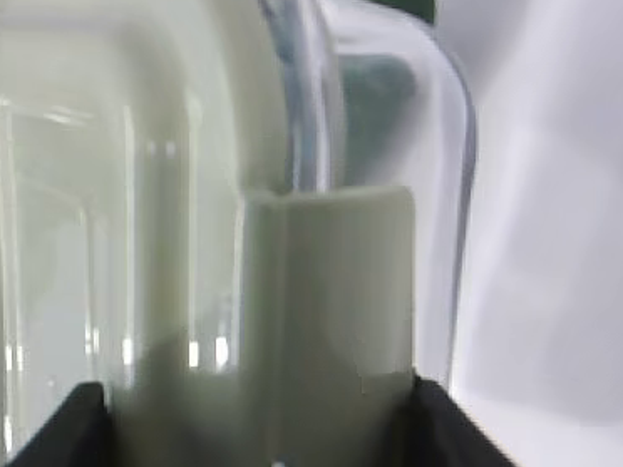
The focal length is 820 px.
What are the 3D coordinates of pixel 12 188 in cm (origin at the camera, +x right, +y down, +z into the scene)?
(-4.6, -0.7, 12.4)

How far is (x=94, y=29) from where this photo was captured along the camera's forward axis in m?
0.102

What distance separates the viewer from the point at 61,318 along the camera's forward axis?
0.118m

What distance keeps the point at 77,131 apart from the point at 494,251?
0.471 feet

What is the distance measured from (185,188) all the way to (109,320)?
22 mm

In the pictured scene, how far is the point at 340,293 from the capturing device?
9.4 centimetres

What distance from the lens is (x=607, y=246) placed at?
201mm

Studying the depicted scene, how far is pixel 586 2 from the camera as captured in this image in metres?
0.212

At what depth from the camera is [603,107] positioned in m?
0.205

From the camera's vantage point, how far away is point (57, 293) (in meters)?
0.117

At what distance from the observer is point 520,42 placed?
0.225 m

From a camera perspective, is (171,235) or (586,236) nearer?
(171,235)

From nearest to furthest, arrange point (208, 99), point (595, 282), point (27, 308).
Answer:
point (208, 99), point (27, 308), point (595, 282)

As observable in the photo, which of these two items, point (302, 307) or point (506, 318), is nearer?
point (302, 307)

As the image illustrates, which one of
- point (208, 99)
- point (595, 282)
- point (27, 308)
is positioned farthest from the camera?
point (595, 282)

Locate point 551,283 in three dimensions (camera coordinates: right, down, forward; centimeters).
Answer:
(6.0, 1.3, 21.0)

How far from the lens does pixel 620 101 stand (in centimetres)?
20.2

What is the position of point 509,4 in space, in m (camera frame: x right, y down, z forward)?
(0.053, -0.062, 0.229)

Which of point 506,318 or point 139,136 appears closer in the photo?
point 139,136

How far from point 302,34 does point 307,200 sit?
2.2 cm

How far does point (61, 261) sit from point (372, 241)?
1.86 inches
